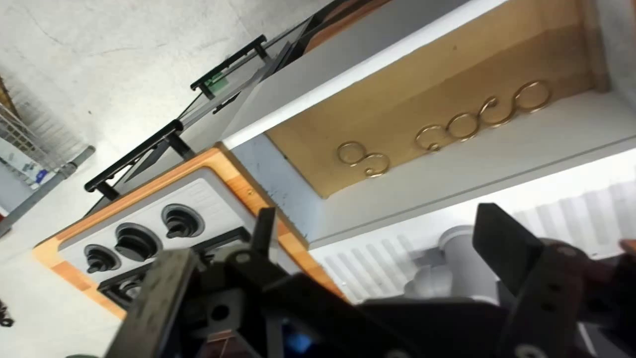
please estimate depth for the stove at (x=149, y=233)
Answer: 16.7 inches
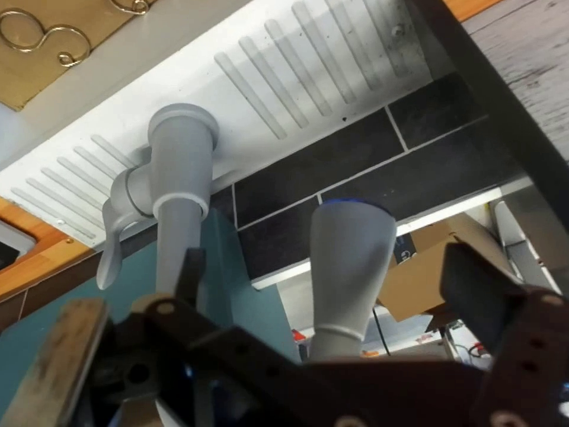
please estimate depth for the grey tap nozzle at (x=351, y=267)
Answer: 7.4 inches
